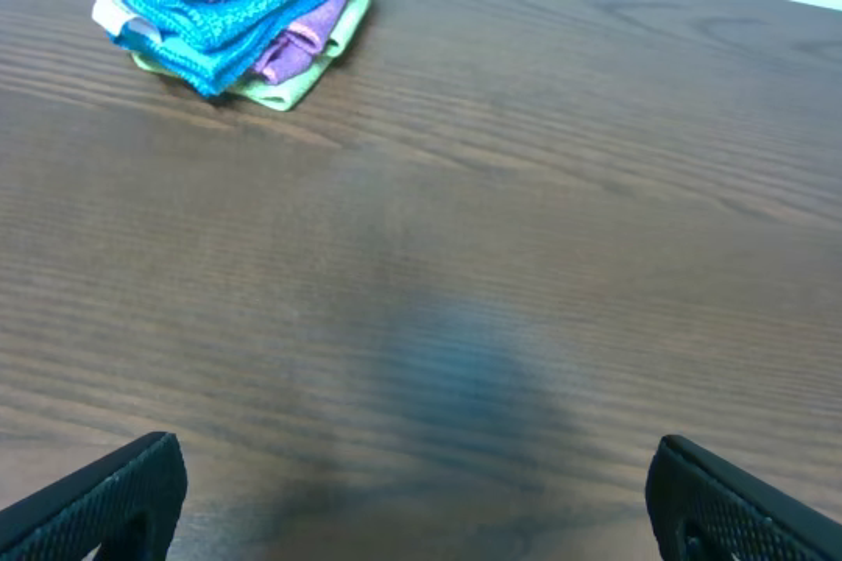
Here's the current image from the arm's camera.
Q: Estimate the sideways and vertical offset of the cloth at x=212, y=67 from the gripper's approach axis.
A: Left: 10.4 cm, then up: 5.7 cm
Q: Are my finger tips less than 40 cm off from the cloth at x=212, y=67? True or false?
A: True
